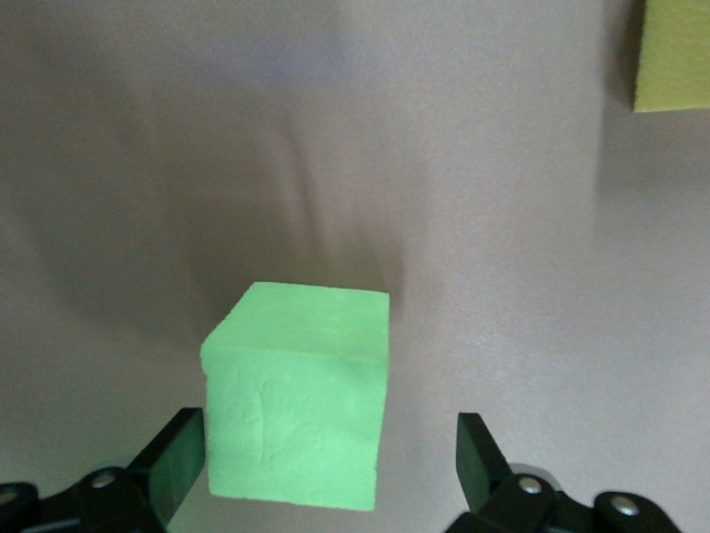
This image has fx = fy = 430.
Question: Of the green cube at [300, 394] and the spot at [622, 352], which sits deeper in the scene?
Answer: The spot at [622, 352]

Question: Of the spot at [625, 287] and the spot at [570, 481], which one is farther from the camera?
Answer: The spot at [570, 481]

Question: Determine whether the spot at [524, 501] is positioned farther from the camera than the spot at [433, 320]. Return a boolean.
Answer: False

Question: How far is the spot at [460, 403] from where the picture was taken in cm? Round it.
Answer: 20cm

